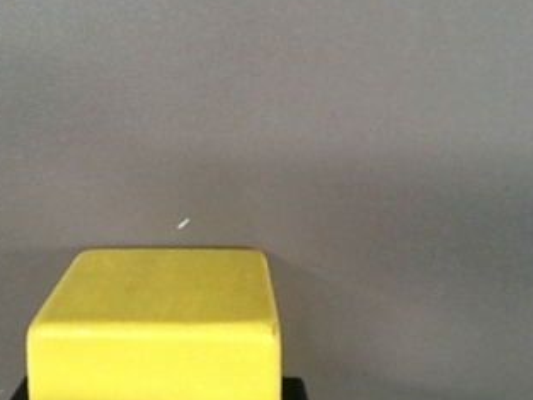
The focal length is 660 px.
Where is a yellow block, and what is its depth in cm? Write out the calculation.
Pixel: (155, 377)
Opposite edges: (28, 397), (281, 397)
Apparent span = 281 − 28 = 253 px
Physical span ≈ 4.9 cm
Distance = focal length × physical span ÷ apparent span = 660 × 4.9 ÷ 253 = 12.8 cm
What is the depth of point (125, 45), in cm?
16.5
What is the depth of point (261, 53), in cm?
16.3
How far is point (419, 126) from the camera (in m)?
0.163
